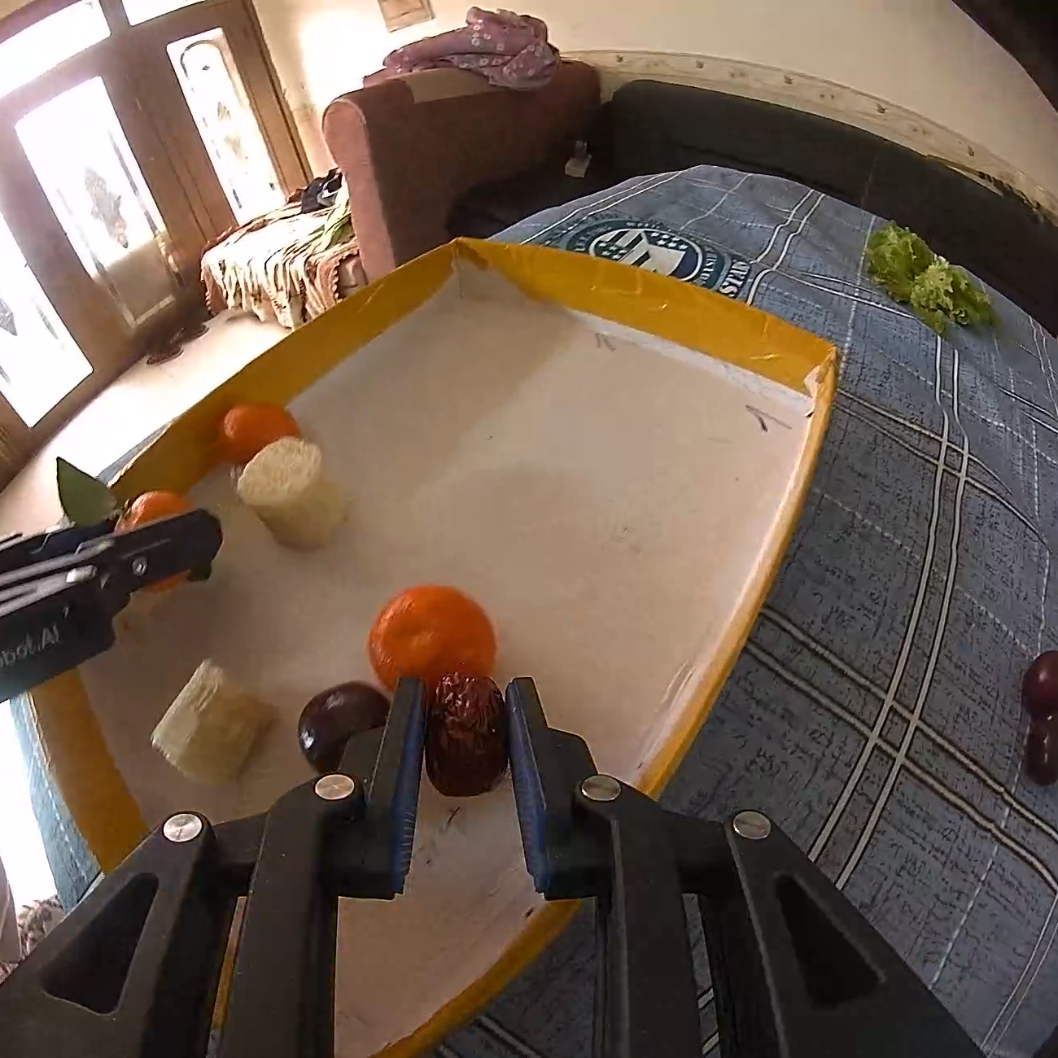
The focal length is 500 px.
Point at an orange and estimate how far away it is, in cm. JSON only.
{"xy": [432, 630], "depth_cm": 13.3}
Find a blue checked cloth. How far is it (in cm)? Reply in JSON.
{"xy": [853, 670], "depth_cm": 12.9}
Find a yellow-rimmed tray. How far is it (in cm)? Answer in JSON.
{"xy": [581, 442], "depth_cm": 20.2}
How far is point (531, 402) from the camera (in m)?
0.22
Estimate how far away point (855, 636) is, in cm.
13.5
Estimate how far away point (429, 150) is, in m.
0.95
